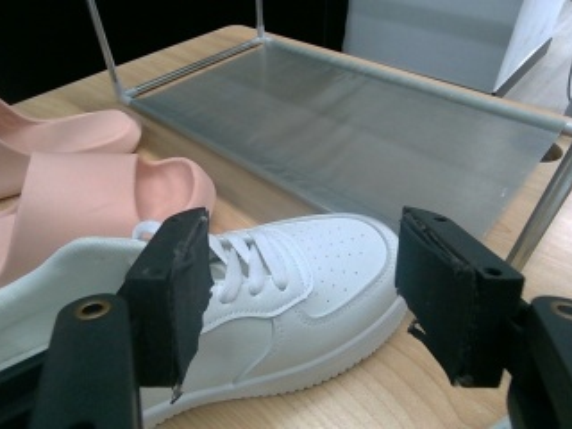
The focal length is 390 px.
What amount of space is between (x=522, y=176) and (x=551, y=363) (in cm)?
35.3

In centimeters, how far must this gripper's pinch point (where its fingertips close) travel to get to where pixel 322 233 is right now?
12.7

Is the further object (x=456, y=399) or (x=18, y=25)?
(x=18, y=25)

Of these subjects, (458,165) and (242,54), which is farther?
(242,54)

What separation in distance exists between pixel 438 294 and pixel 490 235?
0.261m

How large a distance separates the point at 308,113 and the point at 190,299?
40.0 centimetres

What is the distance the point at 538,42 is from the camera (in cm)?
188.9

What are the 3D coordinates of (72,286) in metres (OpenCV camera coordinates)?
(-0.111, 0.038, 0.197)

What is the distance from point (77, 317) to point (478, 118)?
458 mm

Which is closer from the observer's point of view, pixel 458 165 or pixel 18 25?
pixel 458 165

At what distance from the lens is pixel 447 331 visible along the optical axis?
0.080 meters

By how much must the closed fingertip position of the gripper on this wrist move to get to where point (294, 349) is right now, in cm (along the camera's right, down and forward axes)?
(0.0, 6.3, 8.7)

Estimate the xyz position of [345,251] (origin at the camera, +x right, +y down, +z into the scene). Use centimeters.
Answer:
(3.5, 2.1, 22.7)

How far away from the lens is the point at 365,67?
533mm

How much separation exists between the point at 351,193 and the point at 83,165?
219 millimetres

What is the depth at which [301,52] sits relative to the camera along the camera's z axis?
23.00 inches

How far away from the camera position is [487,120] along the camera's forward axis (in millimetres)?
428

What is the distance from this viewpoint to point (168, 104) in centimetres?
48.8

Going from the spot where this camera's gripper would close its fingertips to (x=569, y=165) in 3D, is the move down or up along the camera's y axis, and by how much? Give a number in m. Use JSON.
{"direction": "up", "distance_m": 0.029}

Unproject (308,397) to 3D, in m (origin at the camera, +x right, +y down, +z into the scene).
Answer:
(0.013, 0.106, 0.224)

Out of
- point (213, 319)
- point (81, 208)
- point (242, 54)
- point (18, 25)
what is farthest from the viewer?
point (18, 25)

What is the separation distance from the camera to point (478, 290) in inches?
2.78

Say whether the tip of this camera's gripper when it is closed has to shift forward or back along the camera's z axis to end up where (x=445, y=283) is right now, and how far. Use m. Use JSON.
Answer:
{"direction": "back", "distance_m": 0.033}

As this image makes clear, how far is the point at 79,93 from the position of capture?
52.7cm

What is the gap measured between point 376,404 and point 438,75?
5.905 ft

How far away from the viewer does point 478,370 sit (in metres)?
0.075

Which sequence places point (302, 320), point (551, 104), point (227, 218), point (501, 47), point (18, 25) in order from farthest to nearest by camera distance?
1. point (551, 104)
2. point (501, 47)
3. point (18, 25)
4. point (227, 218)
5. point (302, 320)
